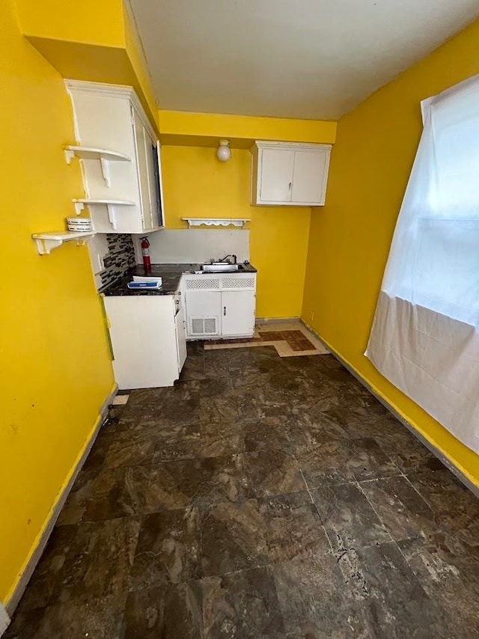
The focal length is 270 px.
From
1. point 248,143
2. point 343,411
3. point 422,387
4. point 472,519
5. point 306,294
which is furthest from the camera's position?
point 306,294

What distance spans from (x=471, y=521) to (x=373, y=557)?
0.60 metres

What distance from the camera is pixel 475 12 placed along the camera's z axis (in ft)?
4.45

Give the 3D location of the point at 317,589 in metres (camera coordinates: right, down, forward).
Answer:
(0.32, 1.12, 1.12)

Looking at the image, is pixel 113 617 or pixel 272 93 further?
pixel 272 93

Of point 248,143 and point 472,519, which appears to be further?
point 248,143

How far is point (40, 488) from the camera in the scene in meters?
1.28

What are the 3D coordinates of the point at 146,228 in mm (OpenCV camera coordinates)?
(-774, -755, 2238)

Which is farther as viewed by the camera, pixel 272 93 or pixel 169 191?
pixel 169 191

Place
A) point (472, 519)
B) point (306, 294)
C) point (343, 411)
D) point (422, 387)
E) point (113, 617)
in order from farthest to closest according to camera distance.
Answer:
point (306, 294), point (343, 411), point (422, 387), point (472, 519), point (113, 617)

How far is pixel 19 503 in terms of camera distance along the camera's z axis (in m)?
1.13

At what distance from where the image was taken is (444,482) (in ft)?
5.20

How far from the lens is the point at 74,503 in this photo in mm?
1449

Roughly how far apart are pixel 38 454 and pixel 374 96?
337 centimetres

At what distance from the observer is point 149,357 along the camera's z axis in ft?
7.73

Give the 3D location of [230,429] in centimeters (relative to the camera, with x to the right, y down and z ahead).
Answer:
(-6, 80, 198)

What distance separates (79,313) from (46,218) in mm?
607

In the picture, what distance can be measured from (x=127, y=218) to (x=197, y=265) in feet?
4.72

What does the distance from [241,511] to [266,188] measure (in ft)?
9.77

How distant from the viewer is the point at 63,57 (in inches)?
55.1

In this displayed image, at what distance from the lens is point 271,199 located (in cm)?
308

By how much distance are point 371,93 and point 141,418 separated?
3.23 meters

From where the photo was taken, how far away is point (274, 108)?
2.55 m
